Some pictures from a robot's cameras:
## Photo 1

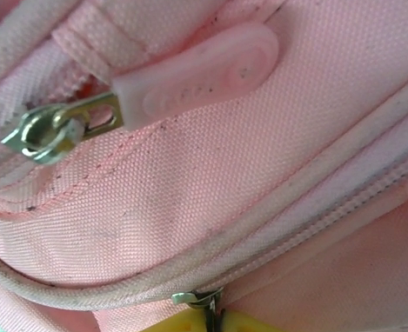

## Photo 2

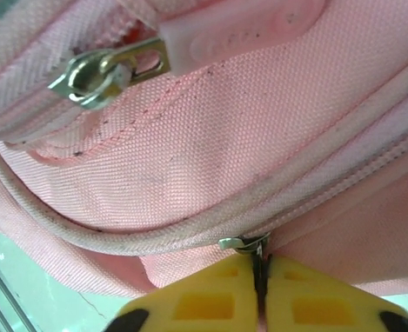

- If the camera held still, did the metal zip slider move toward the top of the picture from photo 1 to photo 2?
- yes
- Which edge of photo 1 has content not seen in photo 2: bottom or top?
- top
